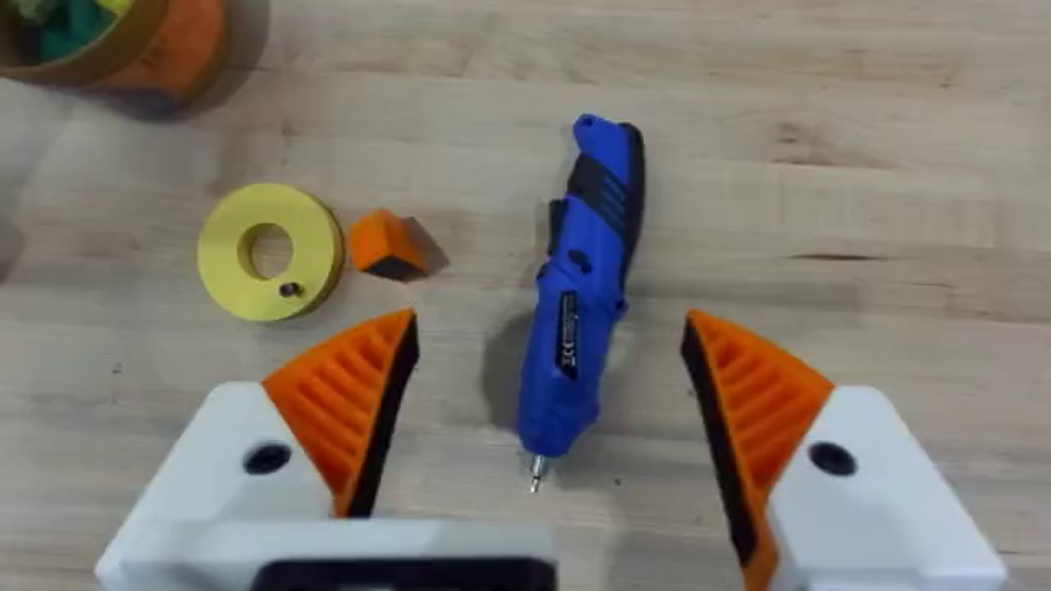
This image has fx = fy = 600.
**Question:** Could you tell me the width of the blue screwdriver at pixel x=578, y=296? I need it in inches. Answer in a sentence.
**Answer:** The physical width of the blue screwdriver at pixel x=578, y=296 comes out to 2.1 inches.

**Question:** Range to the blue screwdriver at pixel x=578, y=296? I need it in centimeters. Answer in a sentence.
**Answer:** The camera is separated from the blue screwdriver at pixel x=578, y=296 by 34.6 centimeters.

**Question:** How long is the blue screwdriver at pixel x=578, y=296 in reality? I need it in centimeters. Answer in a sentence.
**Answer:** The physical length of the blue screwdriver at pixel x=578, y=296 comes to roughly 20.0 centimeters.

